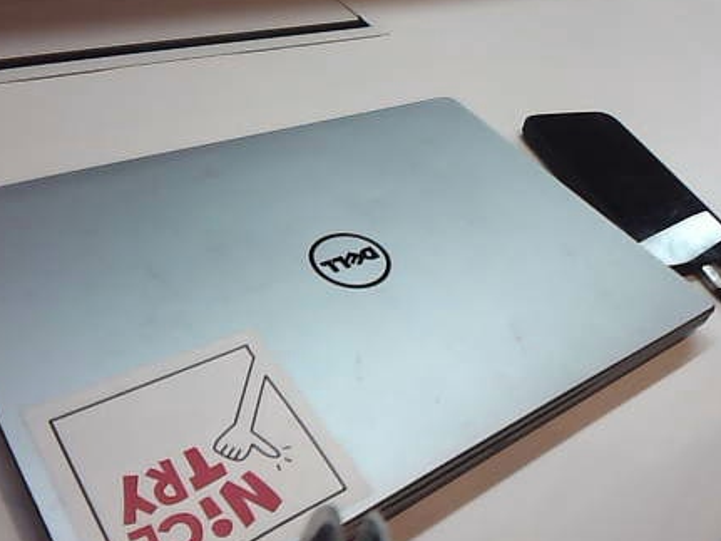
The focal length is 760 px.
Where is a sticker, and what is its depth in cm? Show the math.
Position in the image: (193, 468)
Edges: (73, 523), (316, 418)
Apparent size = √((316 - 73)² + (523 - 418)²) = 265 px
Actual size ≈ 8.9 cm
Depth = focal length × actual size / apparent size = 760 × 8.9 / 265 = 25.5 cm
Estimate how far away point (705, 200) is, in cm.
52.4
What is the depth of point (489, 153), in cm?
47.6
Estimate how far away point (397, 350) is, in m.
0.33
